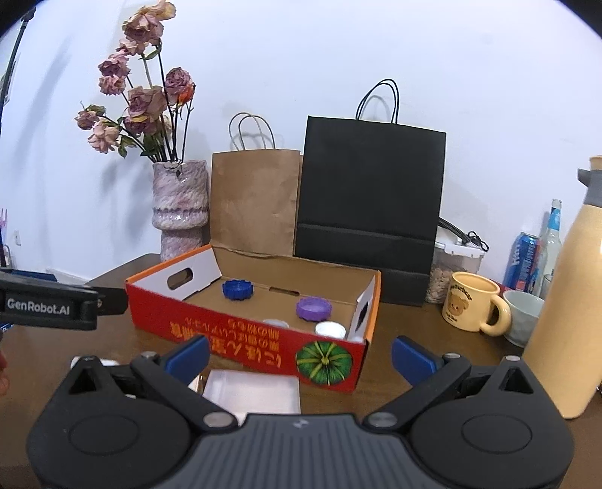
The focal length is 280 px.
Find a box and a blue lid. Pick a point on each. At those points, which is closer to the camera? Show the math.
Box: at (178, 301), depth ≈ 30.9 cm
Blue lid: at (235, 289), depth ≈ 47.2 cm
Depths: 30.9 < 47.2
Closer to the camera: box
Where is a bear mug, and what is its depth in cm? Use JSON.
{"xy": [471, 299], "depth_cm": 40.0}
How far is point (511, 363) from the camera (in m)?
0.07
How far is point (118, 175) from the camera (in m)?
0.68
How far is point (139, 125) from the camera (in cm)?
41.5
